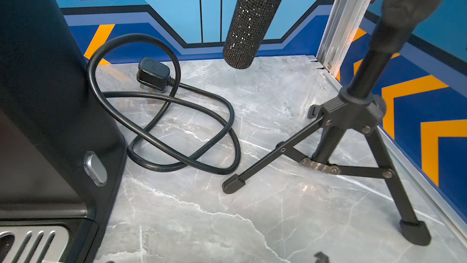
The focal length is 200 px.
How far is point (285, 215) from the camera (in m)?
0.191
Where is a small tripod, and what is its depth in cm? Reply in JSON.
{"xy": [355, 111], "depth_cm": 15.0}
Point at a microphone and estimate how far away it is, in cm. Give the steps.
Pixel: (259, 1)
Edge pixels: (233, 13), (267, 29)
Span in pixels = √((267 - 233)² + (29 - 13)²) = 38 px
Real span ≈ 3.8 cm
Distance from the camera = focal length · real span / span in pixels = 200 · 3.8 / 38 = 20.0 cm
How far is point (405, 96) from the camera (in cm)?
29.6
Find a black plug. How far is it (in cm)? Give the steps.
Pixel: (152, 75)
Edge pixels: (148, 86), (158, 61)
Span in pixels = √((158 - 148)² + (86 - 61)²) = 27 px
Real span ≈ 4.1 cm
Distance from the camera = focal length · real span / span in pixels = 200 · 4.1 / 27 = 30.4 cm
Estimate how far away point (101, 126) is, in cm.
19.0
